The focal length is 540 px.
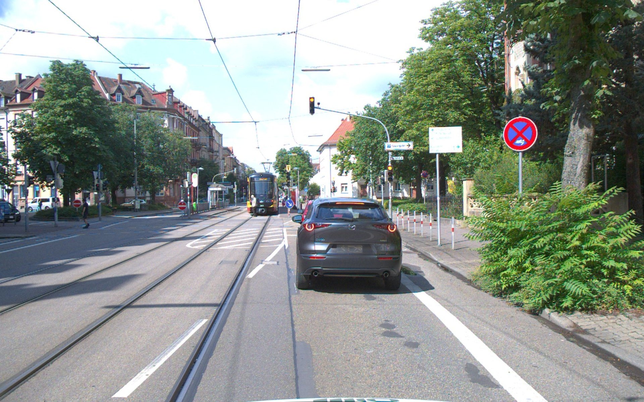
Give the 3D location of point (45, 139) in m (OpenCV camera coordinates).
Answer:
(-24.27, -4.78, 46.65)

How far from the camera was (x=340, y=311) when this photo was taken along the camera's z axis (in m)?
8.17

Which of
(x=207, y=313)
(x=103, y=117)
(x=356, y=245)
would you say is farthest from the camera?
(x=103, y=117)

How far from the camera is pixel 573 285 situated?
7.18m

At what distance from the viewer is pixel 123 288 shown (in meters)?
9.33

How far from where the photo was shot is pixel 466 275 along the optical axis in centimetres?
1101

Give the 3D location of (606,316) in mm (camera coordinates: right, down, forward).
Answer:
(3586, 1453, 6953)

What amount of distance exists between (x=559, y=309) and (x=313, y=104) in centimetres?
2209

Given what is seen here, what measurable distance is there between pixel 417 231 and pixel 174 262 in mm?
12044

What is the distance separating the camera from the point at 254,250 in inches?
631

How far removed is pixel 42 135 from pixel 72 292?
158 ft

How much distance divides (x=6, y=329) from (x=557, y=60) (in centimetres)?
858

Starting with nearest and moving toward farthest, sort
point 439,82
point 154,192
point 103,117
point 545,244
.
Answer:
point 545,244, point 439,82, point 103,117, point 154,192

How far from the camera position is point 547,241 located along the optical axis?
304 inches

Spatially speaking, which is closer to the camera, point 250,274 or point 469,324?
point 469,324

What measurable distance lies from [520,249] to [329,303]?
10.2 ft

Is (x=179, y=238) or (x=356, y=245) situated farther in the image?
(x=179, y=238)

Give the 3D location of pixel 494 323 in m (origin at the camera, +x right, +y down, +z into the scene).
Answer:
(2.09, 1.51, 6.78)

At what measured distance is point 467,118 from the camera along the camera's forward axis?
118 ft

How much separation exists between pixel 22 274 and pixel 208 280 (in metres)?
4.52

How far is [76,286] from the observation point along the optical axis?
956 cm

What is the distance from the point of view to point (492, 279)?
9.61 m

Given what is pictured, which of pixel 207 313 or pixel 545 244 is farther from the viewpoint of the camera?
pixel 545 244
